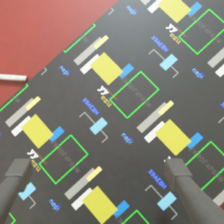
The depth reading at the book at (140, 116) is 0.201 metres.
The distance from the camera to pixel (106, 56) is 0.209 metres.
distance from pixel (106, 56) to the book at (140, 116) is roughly 0.055 metres
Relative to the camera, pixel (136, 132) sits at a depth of 0.199 metres.
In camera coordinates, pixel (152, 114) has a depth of 0.201 metres.
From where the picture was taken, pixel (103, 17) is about 0.215 metres away.
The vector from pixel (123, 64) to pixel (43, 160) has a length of 0.098 metres.
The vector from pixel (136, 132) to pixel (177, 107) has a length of 0.036 metres.
